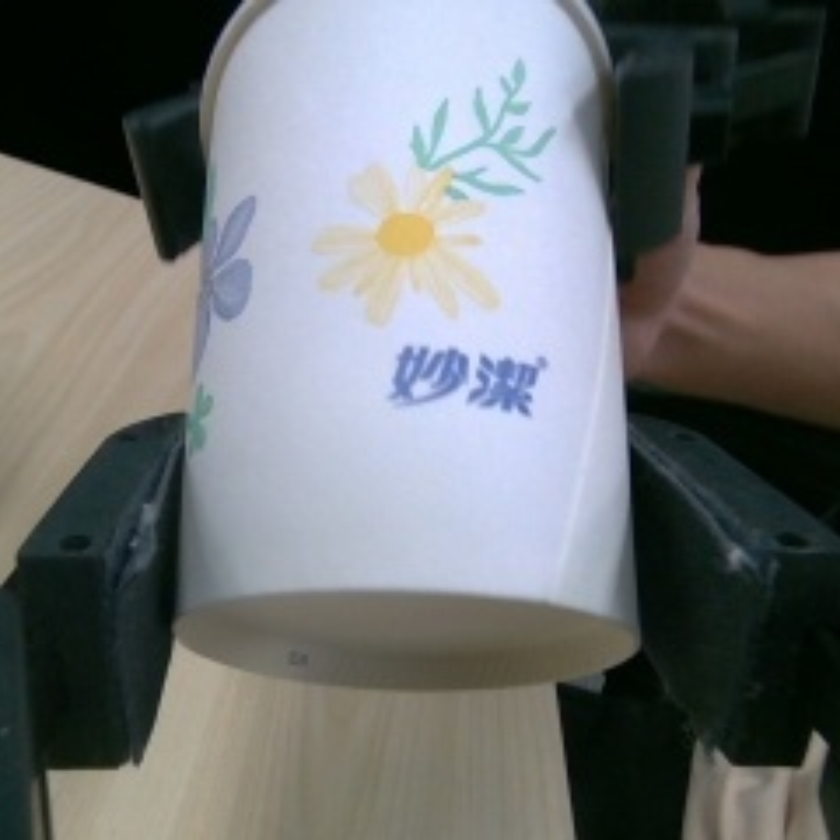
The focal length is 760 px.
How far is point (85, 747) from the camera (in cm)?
7.3
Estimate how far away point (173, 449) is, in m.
0.089
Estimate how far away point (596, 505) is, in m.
0.077
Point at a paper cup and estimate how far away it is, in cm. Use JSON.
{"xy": [404, 491], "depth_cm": 7.1}
